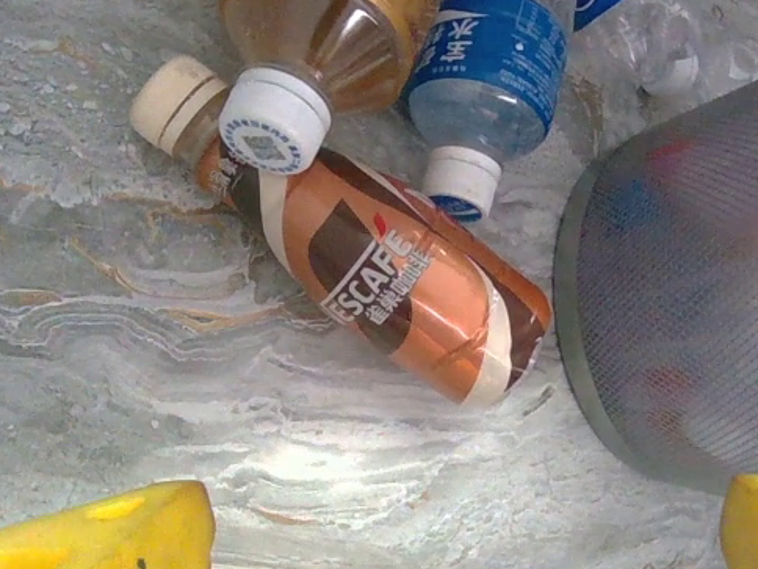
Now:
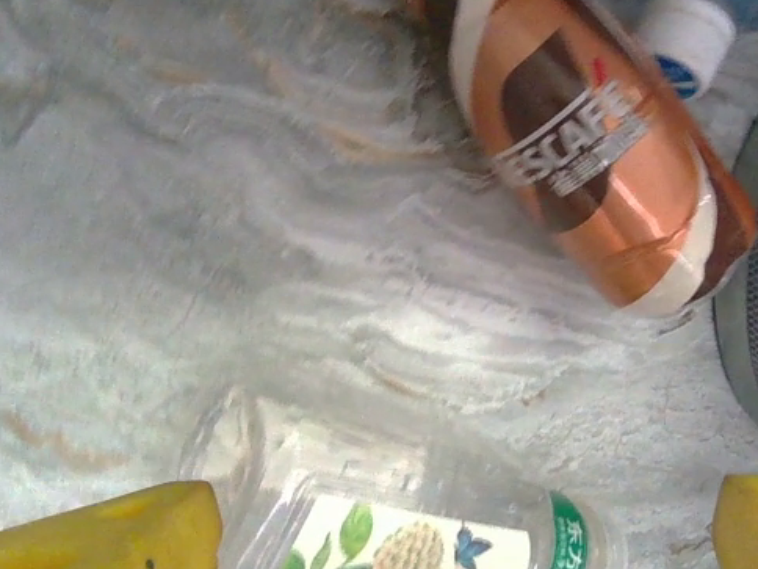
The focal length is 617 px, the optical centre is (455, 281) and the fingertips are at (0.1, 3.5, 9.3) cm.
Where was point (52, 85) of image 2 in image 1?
out of view
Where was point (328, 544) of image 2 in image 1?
out of view
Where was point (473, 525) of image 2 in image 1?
out of view
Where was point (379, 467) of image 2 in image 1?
out of view
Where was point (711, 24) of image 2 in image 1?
[475, 164]
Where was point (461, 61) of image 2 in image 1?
[273, 237]
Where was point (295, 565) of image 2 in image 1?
out of view
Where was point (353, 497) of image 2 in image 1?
out of view
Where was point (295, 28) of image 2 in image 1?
[133, 237]
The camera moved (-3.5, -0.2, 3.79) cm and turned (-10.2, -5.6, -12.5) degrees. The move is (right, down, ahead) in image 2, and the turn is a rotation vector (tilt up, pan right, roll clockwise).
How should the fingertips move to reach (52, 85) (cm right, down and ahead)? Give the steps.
Match in image 1: out of view, so can't triangulate
Estimated depth ≈ 15.1 cm
Right of the camera ≈ -10.0 cm
Down from the camera ≈ -4.9 cm
Offset = (right, down, depth) - fingertips = (-10.0, -4.9, 15.1) - (0.1, 3.5, 9.3) = (-10.1, -8.4, 5.8) cm
Between the fingers? no
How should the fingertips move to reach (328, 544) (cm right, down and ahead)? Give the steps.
Match in image 1: out of view, so can't triangulate
Estimated depth ≈ 13.5 cm
Right of the camera = (x - centre x) * depth / focal length = (328 - 455) * 13.5 / 617 = -2.8 cm
Down from the camera = (y - centre y) * depth / focal length = (544 - 281) * 13.5 / 617 = 5.8 cm
Offset = (right, down, depth) - fingertips = (-2.8, 5.8, 13.5) - (0.1, 3.5, 9.3) = (-2.9, 2.3, 4.2) cm
Between the fingers? no
